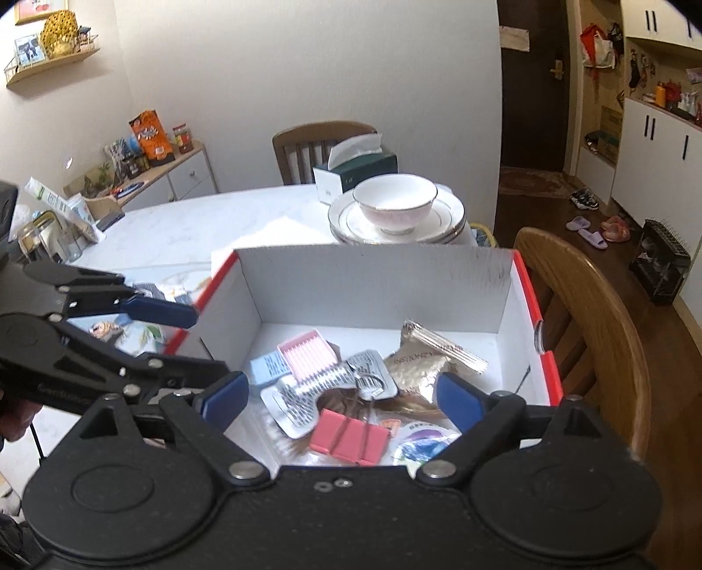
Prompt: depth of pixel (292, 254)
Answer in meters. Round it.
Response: 0.32m.

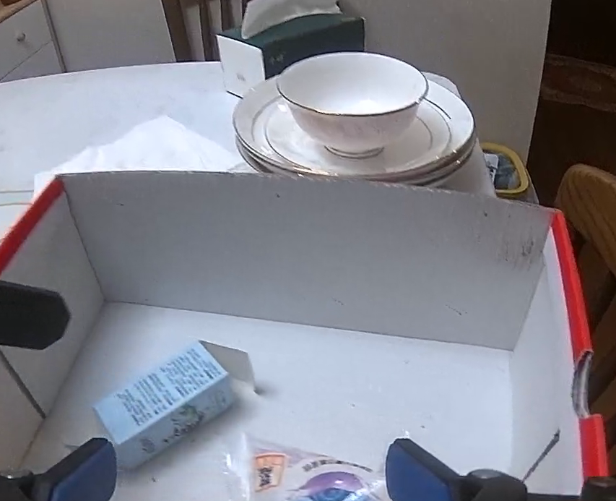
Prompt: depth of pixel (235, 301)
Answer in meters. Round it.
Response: 0.34m.

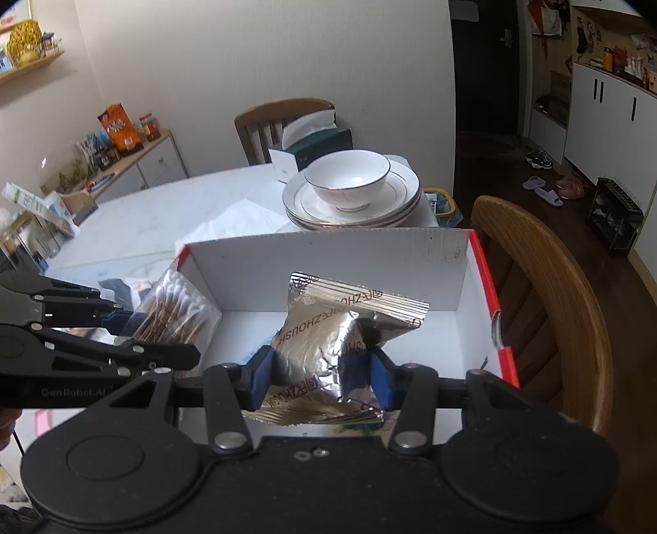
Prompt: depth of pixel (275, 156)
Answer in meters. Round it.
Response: 0.55m.

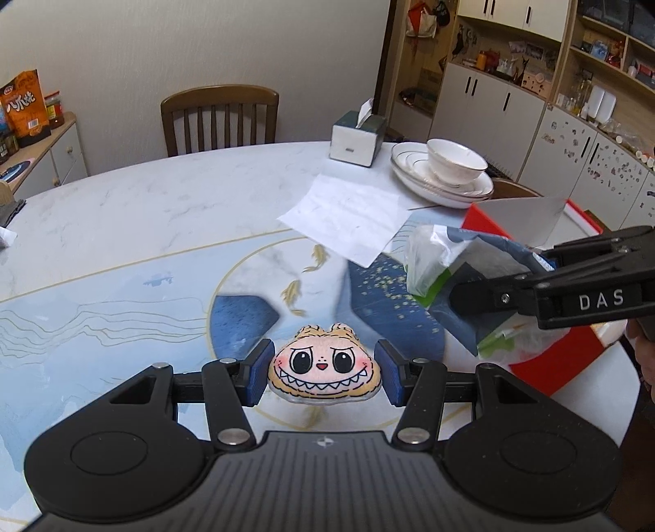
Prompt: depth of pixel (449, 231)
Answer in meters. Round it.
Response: 0.15m.

